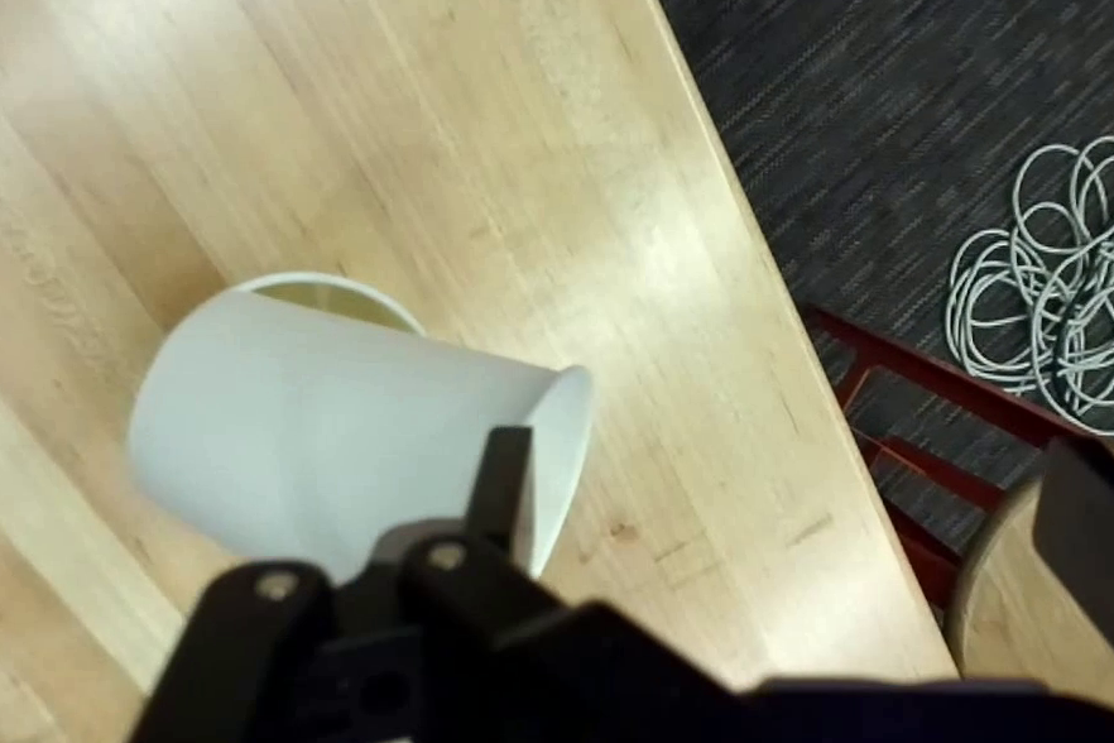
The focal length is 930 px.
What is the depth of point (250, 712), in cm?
8.6
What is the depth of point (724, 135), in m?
1.446
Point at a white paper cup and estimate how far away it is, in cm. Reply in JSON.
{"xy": [313, 416], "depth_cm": 19.7}
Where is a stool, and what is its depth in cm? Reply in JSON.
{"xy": [1021, 633], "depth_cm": 90.8}
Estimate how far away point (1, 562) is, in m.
0.310
